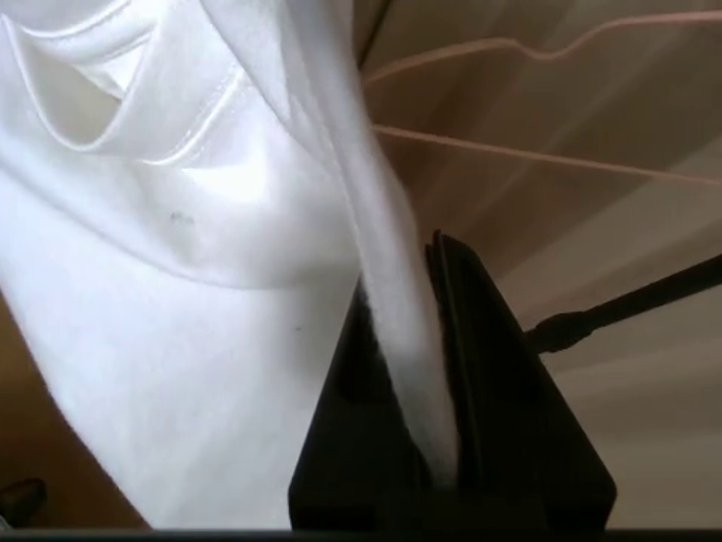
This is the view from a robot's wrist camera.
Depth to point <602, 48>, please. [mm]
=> The camera is 505 mm from point <602, 48>.
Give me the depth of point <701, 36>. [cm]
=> Around 43.6 cm.
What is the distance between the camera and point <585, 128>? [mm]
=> It's roughly 576 mm from the lens.
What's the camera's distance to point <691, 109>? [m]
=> Roughly 0.472 m from the viewpoint.
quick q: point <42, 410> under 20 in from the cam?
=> no
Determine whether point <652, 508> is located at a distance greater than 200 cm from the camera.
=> no
